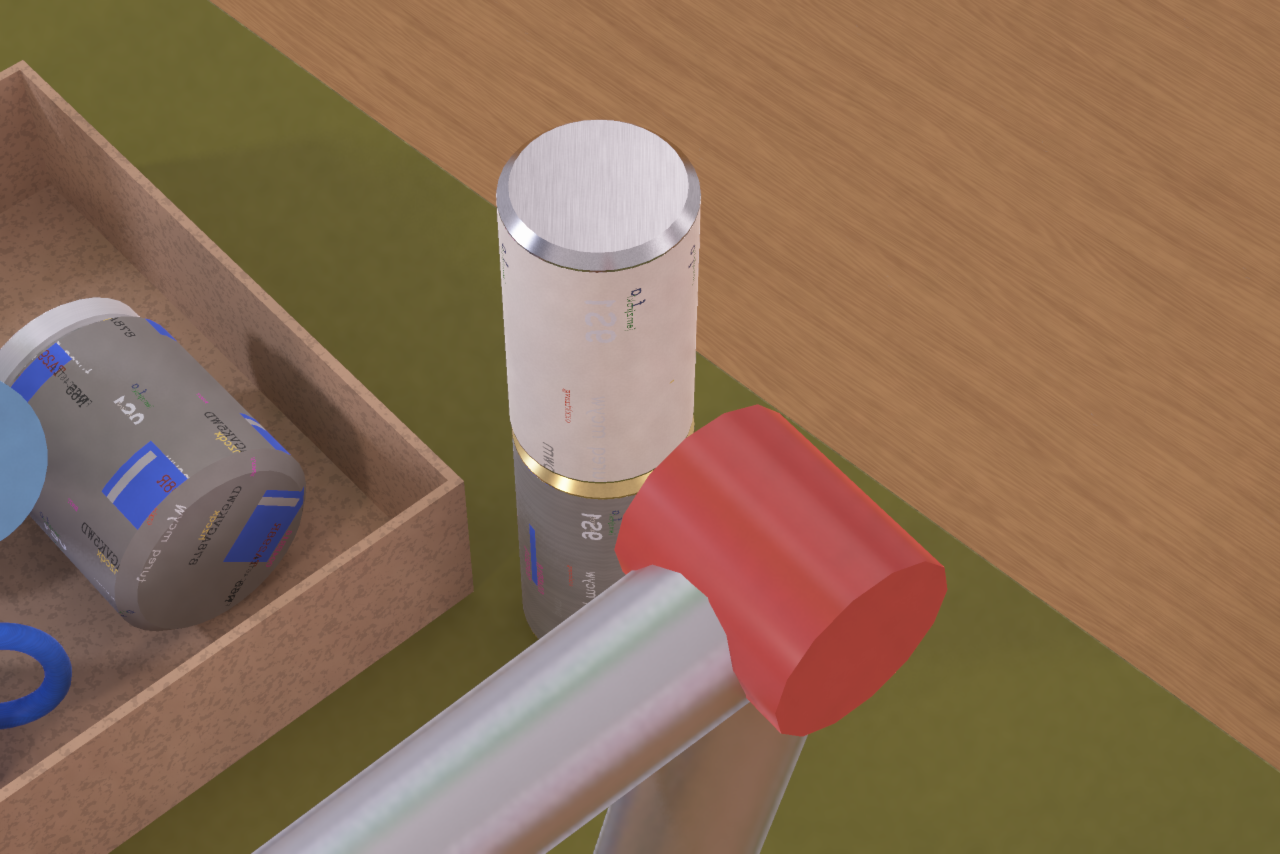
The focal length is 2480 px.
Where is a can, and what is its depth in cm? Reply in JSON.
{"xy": [599, 297], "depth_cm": 79.1}
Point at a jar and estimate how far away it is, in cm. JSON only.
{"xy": [150, 466], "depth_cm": 91.9}
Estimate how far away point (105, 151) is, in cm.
103.7
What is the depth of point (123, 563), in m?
0.92
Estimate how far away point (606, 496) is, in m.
0.88
